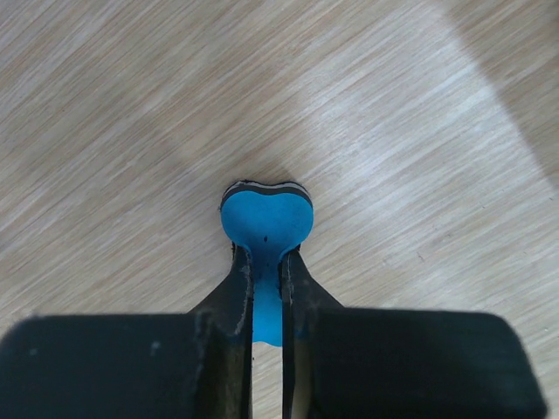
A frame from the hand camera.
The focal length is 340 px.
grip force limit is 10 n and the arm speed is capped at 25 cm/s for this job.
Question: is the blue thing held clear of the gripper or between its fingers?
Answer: between the fingers

Question: What's the distance between the spot at pixel (160, 187) and the spot at (265, 218)? Answer in a sentence.
Answer: The distance of the spot at pixel (160, 187) from the spot at (265, 218) is about 5.3 cm.

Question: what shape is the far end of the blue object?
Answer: it's rounded with two lobes, a bit like a bone end.

Question: How far from the camera would you say the spot at (265, 218) is? Answer in a sentence.
Answer: The spot at (265, 218) has a depth from the camera of 13.0 cm.

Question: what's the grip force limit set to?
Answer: 10 n

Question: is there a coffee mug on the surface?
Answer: no, there's no mug in view.

Question: what depth is the spot at pixel (527, 184) at
Answer in a sentence.
Answer: The z-distance from the camera to the spot at pixel (527, 184) is 15.2 cm.

